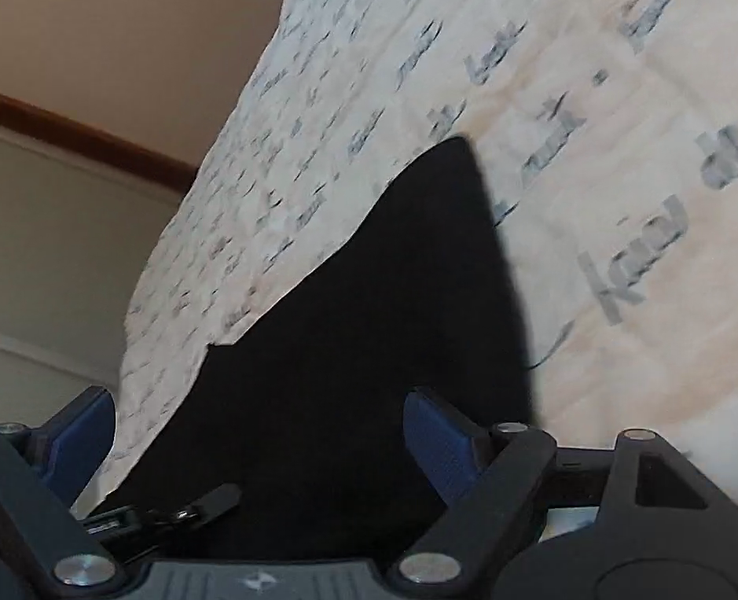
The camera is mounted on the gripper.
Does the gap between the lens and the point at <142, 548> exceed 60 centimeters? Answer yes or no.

No.

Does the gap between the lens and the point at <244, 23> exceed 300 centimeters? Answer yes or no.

No.

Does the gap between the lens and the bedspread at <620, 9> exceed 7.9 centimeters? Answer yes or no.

Yes.

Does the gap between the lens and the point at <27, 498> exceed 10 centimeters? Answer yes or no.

No.

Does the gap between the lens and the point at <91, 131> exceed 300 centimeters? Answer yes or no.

No.

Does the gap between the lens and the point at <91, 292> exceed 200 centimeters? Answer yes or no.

No.

